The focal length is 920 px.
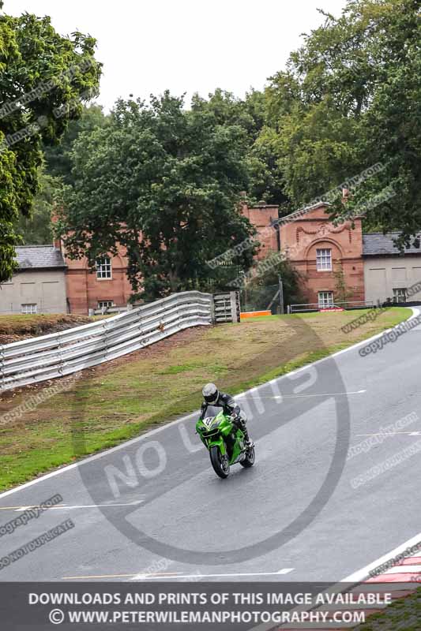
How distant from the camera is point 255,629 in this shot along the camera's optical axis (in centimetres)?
754

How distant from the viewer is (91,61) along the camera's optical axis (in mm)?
26141

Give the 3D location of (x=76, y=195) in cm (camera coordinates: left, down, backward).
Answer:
(570, -511, -3884)

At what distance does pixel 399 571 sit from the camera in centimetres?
880

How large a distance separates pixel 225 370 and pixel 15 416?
6.58 metres

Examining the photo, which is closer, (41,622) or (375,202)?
(41,622)

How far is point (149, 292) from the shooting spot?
39.2 meters

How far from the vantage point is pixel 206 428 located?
45.7 ft

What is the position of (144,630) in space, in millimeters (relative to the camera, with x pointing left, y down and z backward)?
(563, 2680, -7777)

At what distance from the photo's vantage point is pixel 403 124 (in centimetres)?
3566

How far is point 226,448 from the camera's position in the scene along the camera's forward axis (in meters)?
14.1

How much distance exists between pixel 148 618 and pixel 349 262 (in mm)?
57721

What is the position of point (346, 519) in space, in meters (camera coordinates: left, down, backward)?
(-1.63, 2.45, -11.01)

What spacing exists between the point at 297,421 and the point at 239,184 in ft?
74.5

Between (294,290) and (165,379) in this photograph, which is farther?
(294,290)

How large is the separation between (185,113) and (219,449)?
1078 inches

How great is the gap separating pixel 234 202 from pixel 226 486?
2598 cm

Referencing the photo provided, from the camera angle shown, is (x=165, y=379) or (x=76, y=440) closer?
(x=76, y=440)

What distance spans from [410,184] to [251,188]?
24.0 ft

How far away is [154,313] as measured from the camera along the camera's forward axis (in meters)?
31.3

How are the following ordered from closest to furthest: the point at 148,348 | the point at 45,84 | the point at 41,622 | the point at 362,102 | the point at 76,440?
the point at 41,622 < the point at 76,440 < the point at 45,84 < the point at 148,348 < the point at 362,102

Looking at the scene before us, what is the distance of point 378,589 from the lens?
8219mm

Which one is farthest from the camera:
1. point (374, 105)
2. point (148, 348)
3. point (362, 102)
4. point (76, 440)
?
point (362, 102)
